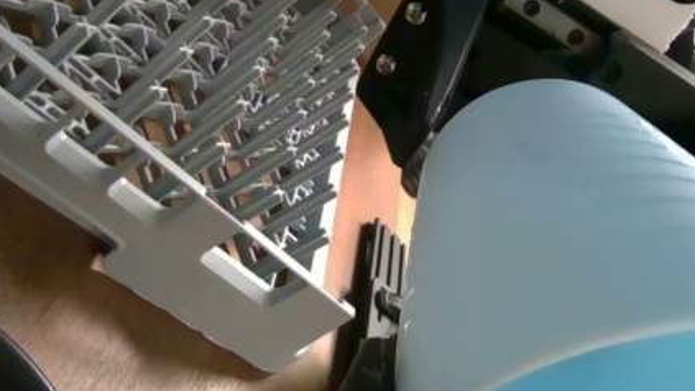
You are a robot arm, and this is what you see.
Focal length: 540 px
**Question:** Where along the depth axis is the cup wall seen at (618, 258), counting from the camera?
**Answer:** about 6.5 cm

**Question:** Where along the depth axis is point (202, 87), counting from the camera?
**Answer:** about 51.4 cm

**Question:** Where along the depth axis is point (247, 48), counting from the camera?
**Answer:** about 55.5 cm

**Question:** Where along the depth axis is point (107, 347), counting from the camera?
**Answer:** about 34.8 cm

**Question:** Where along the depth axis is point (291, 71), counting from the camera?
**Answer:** about 58.4 cm

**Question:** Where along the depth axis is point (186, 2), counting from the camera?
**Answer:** about 55.5 cm

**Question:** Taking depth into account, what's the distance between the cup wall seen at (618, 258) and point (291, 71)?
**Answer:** about 54.6 cm

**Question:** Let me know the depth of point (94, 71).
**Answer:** about 42.6 cm

